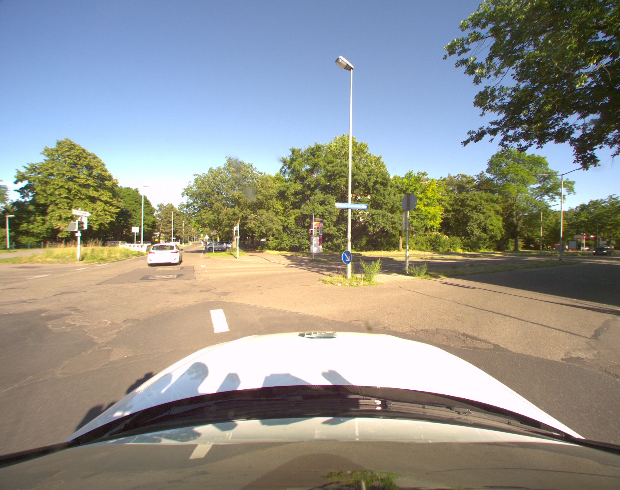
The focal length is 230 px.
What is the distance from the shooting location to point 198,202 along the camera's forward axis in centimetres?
2690

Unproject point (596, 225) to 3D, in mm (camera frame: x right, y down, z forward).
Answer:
(68936, -4272, 56717)

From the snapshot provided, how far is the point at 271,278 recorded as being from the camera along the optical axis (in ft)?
31.8

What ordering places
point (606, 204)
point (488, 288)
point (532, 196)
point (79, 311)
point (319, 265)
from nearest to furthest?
point (79, 311)
point (488, 288)
point (319, 265)
point (532, 196)
point (606, 204)

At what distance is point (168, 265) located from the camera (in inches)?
604

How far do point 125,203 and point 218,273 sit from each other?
5884 cm

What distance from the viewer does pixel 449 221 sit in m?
49.9

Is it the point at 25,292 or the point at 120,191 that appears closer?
the point at 25,292

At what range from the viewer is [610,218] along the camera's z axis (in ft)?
181

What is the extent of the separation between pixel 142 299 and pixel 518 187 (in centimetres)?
6390

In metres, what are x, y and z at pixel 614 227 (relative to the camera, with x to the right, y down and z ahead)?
(71.63, -3.83, 55.35)

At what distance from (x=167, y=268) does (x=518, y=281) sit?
17.6m

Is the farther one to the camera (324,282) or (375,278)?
(375,278)

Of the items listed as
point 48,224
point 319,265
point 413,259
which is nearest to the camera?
point 319,265

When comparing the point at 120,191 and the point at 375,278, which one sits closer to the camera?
the point at 375,278

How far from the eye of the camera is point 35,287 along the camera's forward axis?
731 centimetres

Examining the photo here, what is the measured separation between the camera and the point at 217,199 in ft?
90.2

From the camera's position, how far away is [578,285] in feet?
33.2

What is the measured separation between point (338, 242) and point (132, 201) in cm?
5262

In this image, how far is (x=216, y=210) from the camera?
84.5 feet

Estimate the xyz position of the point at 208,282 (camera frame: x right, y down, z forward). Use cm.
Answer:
(-404, 147, 887)

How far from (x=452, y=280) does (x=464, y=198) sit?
148 feet

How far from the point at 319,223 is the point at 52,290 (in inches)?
848
